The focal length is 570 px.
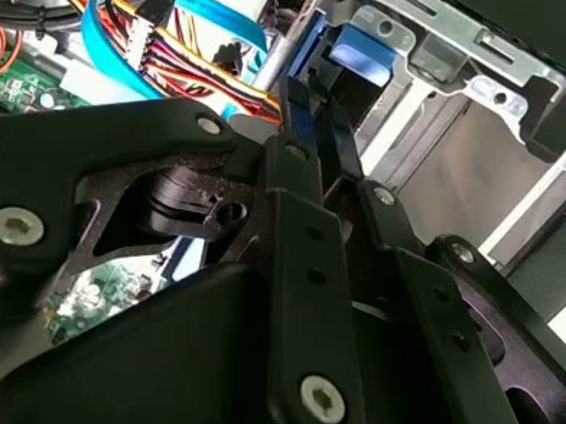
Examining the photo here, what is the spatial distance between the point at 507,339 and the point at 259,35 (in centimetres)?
13.9

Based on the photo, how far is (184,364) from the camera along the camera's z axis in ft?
0.233

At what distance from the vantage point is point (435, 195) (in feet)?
0.931

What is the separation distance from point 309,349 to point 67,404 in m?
0.028

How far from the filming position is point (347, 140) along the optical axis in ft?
0.464

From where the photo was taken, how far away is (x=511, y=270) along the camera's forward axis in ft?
0.517

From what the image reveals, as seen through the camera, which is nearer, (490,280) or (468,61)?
(490,280)

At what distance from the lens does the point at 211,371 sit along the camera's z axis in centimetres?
7.2

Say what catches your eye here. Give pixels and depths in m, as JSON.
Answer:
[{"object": "disk", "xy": [361, 55], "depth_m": 0.145}]

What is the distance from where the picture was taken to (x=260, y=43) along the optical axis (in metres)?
0.205

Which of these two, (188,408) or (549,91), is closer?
(188,408)

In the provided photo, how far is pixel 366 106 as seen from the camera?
0.161 m

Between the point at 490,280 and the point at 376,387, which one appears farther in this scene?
the point at 490,280

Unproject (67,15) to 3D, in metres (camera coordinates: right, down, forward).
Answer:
(-0.102, -0.093, 0.259)

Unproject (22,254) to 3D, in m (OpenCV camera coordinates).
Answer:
(-0.031, 0.005, 0.067)

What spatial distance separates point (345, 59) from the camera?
147mm

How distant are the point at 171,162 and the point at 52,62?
25.5 cm

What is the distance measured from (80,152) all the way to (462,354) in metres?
0.064
